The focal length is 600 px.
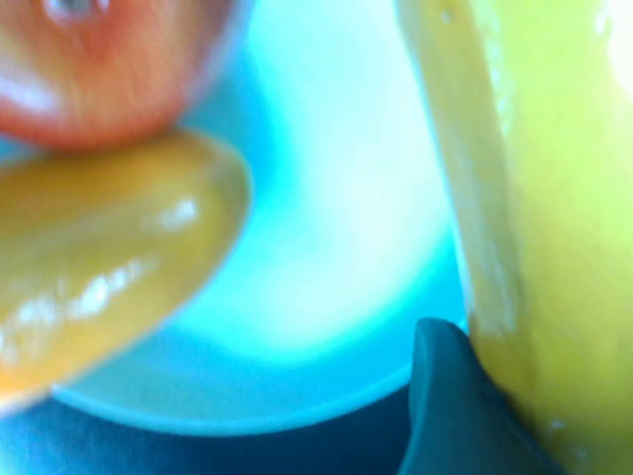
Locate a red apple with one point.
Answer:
(109,58)

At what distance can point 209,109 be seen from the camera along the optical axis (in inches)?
6.81

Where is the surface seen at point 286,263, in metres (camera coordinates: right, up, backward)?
(-0.008, -0.006, -0.189)

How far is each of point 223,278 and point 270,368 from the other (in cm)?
3.5

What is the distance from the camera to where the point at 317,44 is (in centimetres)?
16.7

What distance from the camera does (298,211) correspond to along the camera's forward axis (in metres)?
0.18

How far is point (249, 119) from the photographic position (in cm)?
17.4

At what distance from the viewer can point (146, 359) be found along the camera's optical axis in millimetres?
199

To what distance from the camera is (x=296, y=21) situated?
16.5 centimetres

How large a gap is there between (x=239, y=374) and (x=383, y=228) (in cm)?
6.9

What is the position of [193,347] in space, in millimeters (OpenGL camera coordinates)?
(-40, -34, -198)

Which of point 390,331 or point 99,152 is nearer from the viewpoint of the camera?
point 99,152

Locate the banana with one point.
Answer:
(553, 198)

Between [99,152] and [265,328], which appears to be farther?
[265,328]

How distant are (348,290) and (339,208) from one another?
27 millimetres

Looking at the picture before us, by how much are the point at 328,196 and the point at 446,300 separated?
50mm

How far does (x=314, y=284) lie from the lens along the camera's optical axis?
0.626 feet

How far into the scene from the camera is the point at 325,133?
175mm
